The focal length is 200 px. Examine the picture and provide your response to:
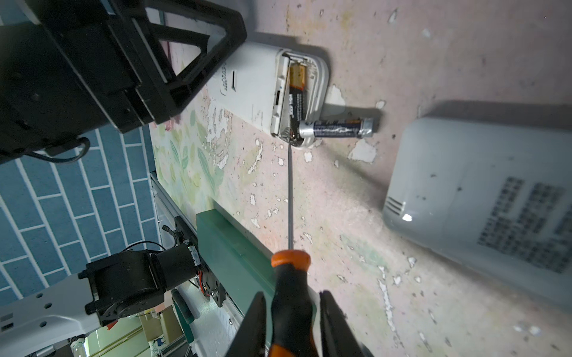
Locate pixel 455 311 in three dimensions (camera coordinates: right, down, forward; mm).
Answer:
(84, 59, 103)

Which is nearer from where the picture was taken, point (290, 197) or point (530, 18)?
point (530, 18)

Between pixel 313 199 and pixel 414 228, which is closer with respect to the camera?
pixel 414 228

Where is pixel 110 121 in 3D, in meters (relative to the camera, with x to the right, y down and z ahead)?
(-0.097, -0.033, 0.107)

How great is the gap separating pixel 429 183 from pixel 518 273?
1.57 inches

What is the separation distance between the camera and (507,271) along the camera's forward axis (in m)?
0.073

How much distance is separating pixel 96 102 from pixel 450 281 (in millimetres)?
197

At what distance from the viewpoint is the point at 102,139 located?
1.517 feet

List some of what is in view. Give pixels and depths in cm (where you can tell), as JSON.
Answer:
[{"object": "remote control", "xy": [253, 86], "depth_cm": 15.4}, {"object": "screwdriver", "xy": [290, 271]}]

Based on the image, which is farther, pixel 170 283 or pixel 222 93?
pixel 170 283

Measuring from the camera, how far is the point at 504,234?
71 mm

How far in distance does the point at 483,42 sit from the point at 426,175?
5.1 cm

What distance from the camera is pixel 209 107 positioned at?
0.238 meters

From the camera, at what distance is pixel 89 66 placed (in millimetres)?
95

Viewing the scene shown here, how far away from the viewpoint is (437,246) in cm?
8.8

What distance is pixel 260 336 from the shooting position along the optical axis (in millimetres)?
67

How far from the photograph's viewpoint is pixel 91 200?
490mm

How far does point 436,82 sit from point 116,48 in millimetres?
152
